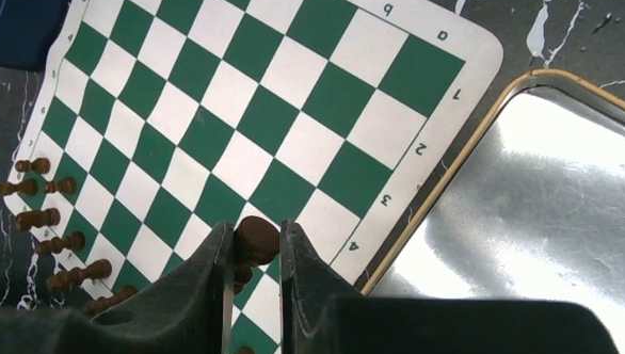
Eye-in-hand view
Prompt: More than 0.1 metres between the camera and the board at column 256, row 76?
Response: Yes

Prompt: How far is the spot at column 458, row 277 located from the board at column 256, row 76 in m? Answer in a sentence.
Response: I'd say 0.183 metres.

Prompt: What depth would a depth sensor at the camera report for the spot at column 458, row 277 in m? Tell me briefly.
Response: 0.270 metres from the camera.

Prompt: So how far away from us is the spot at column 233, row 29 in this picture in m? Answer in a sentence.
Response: It's roughly 0.325 metres from the lens.

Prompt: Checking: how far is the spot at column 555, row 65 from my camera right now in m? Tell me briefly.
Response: Depth: 0.249 metres.

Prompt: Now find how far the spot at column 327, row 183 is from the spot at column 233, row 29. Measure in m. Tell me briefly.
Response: About 0.130 metres apart.

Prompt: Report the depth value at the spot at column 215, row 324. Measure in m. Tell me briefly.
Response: Depth: 0.089 metres.

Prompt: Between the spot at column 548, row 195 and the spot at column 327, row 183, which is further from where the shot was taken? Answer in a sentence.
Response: The more distant is the spot at column 327, row 183.

